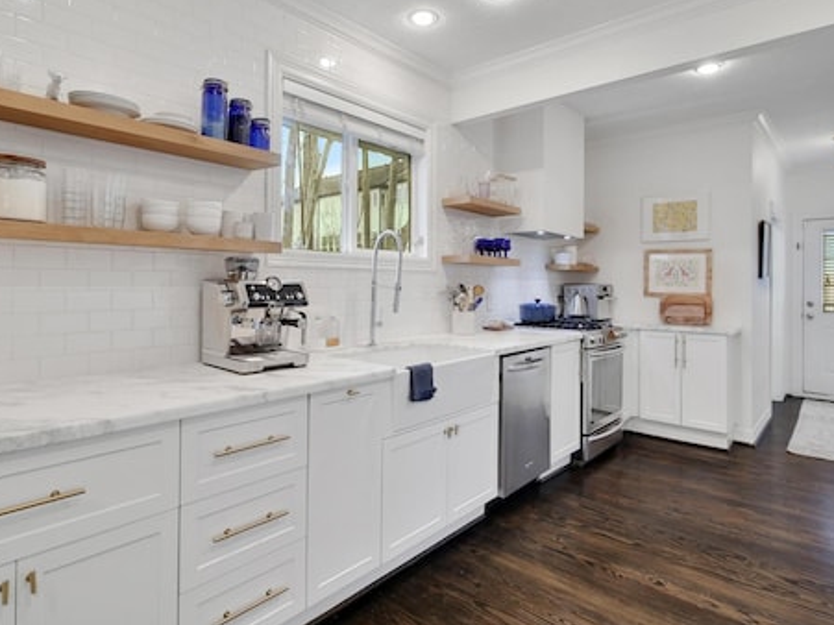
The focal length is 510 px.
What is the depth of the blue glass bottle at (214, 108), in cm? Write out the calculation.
Edge pixels: (215, 78), (214, 138)
Actual size ≈ 24.5 cm
Size in pixels = √((215 - 214)² + (138 - 78)²) = 60 px
Depth = focal length × actual size / size in pixels = 510 × 24.5 / 60 = 208.2 cm
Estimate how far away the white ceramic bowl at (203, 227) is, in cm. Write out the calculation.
Edge pixels: (184, 226), (221, 226)
Actual size ≈ 14.7 cm
Size in pixels = 221 - 184 = 37 px
Depth = focal length × actual size / size in pixels = 510 × 14.7 / 37 = 202.6 cm
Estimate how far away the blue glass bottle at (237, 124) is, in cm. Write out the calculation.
Edge pixels: (240, 98), (238, 144)
Actual size ≈ 19.5 cm
Size in pixels = √((240 - 238)² + (144 - 98)²) = 46 px
Depth = focal length × actual size / size in pixels = 510 × 19.5 / 46 = 216.2 cm
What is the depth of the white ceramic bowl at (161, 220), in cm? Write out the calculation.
Edge pixels: (138, 220), (179, 222)
Actual size ≈ 15.2 cm
Size in pixels = √((179 - 138)² + (222 - 220)²) = 41 px
Depth = focal length × actual size / size in pixels = 510 × 15.2 / 41 = 189.1 cm
